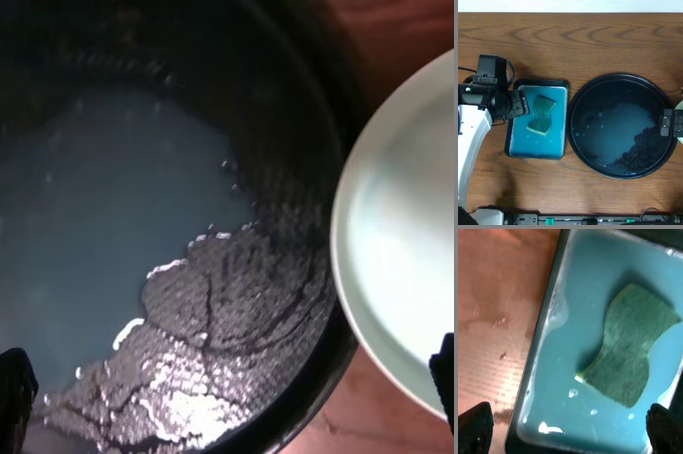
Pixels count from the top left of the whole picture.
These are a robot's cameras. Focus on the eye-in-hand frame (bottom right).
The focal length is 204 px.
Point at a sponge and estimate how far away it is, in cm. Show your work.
Location: (631, 354)
Edge pixels: (602, 392), (655, 294)
Span in the image = sqrt((655 - 602)^2 + (392 - 294)^2) = 111 px
Real span: about 11.2 cm
Depth = focal length * real span / span in the image = 204 * 11.2 / 111 = 20.6 cm
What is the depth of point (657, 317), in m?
0.20
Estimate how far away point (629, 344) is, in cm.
20.9
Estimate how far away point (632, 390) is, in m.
0.21
